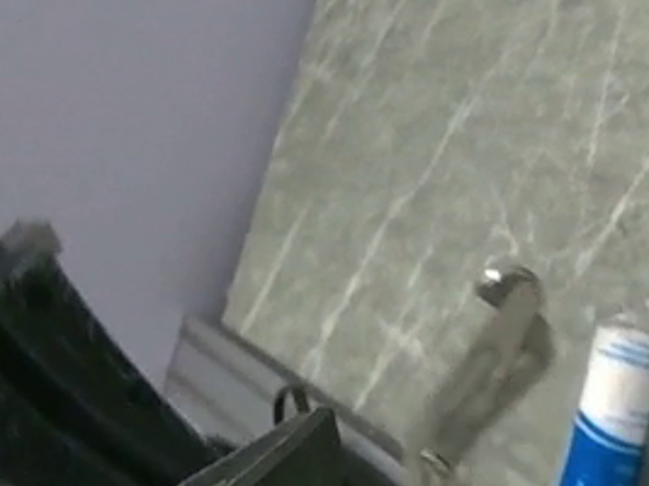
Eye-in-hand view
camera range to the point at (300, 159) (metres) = 0.704
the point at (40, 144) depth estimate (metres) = 0.704
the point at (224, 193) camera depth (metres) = 0.765
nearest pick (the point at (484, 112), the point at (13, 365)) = point at (13, 365)
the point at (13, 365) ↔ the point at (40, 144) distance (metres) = 0.466
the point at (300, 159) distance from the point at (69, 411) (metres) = 0.457
